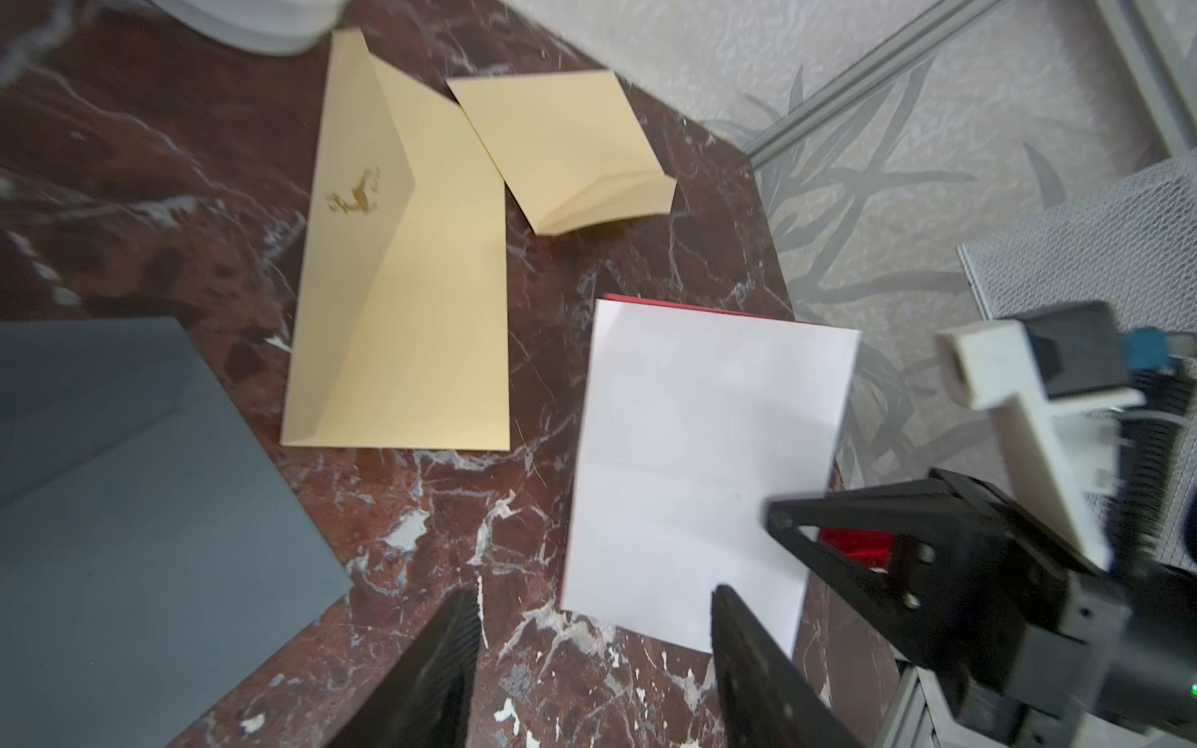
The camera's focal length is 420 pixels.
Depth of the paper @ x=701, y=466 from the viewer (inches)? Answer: It's 9 in away.
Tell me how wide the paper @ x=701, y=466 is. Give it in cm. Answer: Around 11 cm across.
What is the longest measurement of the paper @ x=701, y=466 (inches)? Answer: close to 7 in
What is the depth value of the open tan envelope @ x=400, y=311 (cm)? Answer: I'd say 23 cm.
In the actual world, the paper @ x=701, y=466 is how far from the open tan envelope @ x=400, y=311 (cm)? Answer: About 18 cm, straight-line.
